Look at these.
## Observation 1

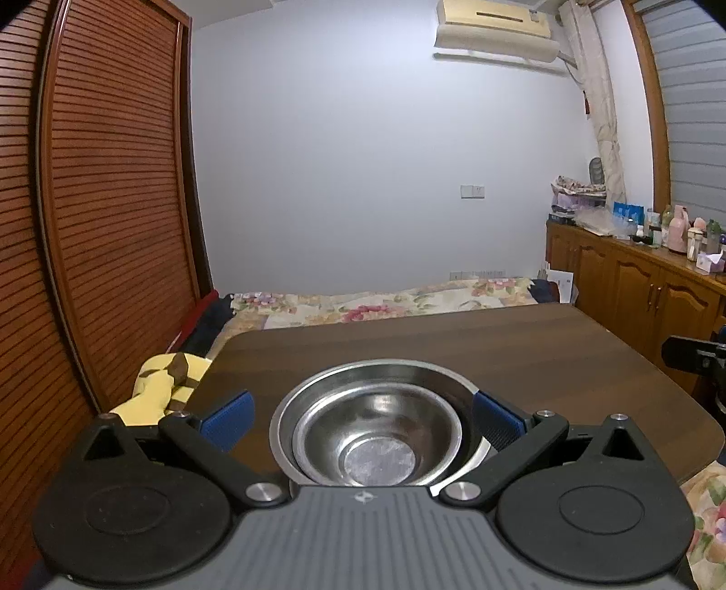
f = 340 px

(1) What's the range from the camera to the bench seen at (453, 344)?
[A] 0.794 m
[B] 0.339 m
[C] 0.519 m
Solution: [C]
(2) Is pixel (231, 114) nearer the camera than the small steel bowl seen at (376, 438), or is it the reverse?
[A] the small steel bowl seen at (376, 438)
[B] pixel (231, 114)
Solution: [A]
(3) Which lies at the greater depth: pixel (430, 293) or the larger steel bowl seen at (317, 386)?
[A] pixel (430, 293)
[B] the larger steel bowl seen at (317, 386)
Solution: [A]
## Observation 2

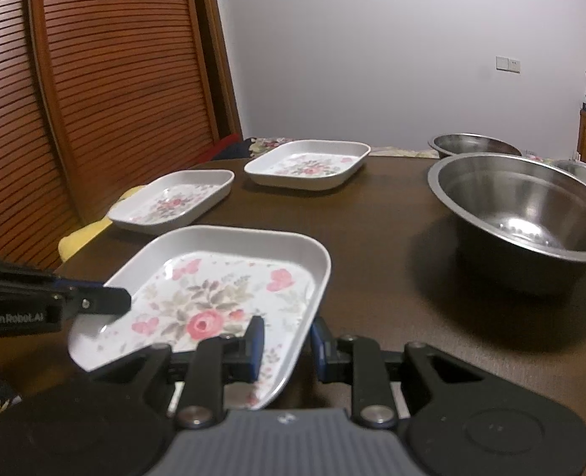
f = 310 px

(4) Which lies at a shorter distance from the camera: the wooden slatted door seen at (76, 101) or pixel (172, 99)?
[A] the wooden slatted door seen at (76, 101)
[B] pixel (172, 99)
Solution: [A]
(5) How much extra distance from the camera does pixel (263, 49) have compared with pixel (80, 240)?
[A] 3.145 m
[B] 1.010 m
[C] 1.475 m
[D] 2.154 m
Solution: [C]
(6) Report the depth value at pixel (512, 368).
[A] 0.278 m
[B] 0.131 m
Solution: [B]
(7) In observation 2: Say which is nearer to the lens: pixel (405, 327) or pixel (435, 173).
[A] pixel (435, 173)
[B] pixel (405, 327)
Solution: [B]
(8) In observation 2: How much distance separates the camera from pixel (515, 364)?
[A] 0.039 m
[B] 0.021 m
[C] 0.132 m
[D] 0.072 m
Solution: [C]
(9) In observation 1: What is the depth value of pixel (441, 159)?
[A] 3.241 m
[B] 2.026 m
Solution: [B]
